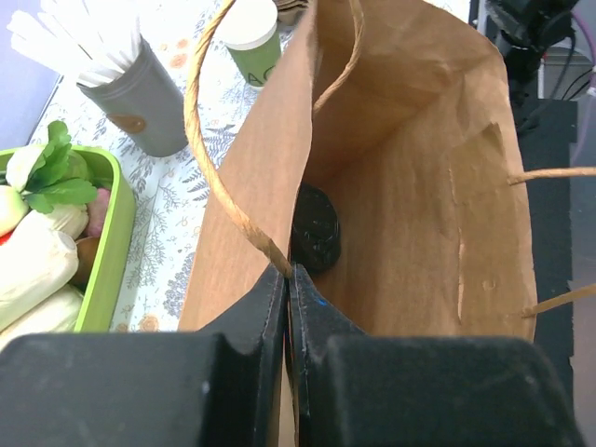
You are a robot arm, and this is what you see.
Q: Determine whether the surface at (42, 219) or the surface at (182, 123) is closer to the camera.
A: The surface at (42, 219).
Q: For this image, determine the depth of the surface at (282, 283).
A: About 4.5 inches.
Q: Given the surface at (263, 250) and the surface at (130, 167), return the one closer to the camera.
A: The surface at (263, 250).
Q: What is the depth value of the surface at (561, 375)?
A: About 14.4 inches.
